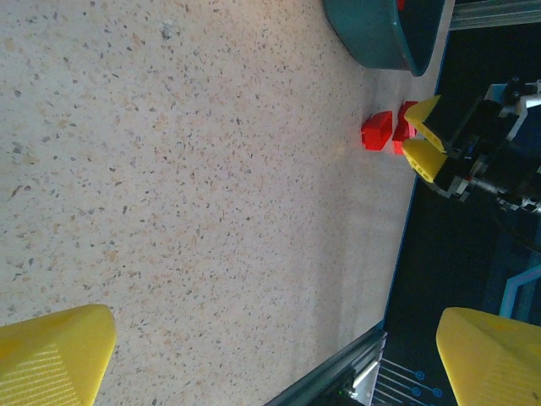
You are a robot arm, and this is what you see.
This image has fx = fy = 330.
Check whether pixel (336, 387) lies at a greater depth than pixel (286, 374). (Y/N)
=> Y
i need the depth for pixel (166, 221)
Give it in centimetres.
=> 19.2 cm
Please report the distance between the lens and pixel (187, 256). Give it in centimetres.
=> 21.0 cm
